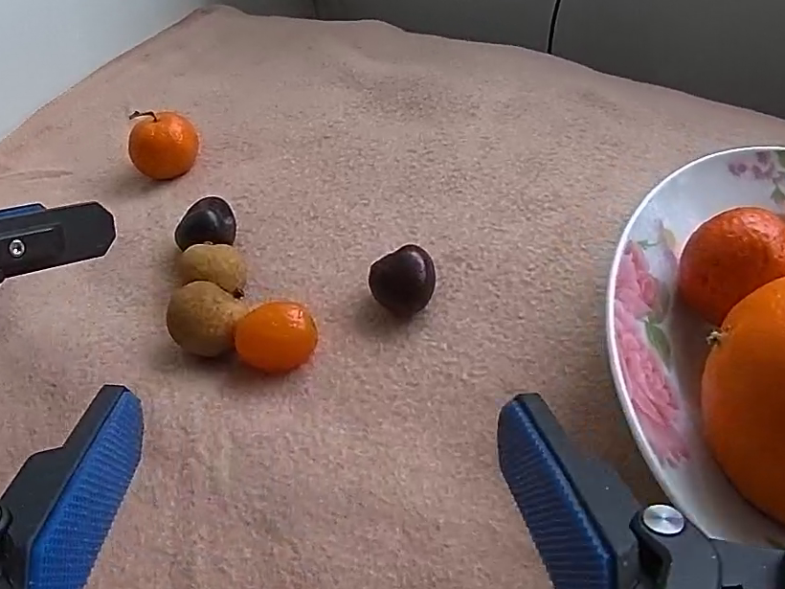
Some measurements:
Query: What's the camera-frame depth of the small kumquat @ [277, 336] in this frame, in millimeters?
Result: about 192 millimeters
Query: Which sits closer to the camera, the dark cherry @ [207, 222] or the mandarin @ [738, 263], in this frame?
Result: the mandarin
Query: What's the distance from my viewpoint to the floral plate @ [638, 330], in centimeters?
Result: about 15.0 centimeters
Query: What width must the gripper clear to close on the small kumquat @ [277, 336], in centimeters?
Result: about 2.9 centimeters
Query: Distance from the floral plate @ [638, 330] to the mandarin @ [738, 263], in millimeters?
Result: about 37 millimeters
